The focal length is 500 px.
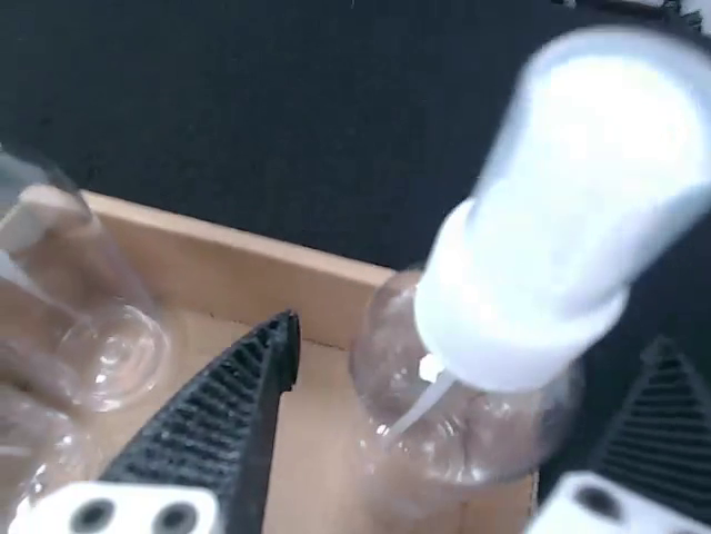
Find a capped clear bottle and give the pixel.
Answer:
(477,444)

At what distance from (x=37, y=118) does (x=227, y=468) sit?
247mm

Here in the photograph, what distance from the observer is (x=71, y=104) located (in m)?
0.27

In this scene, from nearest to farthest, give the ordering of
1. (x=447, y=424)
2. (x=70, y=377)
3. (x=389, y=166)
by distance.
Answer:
(x=447, y=424) → (x=70, y=377) → (x=389, y=166)

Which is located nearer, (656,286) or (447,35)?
(656,286)

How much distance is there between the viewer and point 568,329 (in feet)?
0.21

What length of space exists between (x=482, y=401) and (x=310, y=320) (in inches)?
3.87

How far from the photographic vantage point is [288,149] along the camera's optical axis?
0.25 meters

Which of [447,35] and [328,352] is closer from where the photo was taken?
[328,352]

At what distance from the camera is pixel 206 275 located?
0.17 meters

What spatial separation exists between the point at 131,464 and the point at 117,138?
0.685 feet

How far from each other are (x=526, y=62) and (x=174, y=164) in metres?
0.21

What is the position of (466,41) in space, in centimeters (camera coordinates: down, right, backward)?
(-13.3, 7.1, -30.7)

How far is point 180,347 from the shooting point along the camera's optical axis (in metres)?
0.19

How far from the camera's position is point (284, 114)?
268 mm

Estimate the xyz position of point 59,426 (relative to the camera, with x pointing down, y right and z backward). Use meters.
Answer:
(0.055, -0.096, -0.168)

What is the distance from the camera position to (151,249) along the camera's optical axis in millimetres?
168

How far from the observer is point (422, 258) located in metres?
0.22
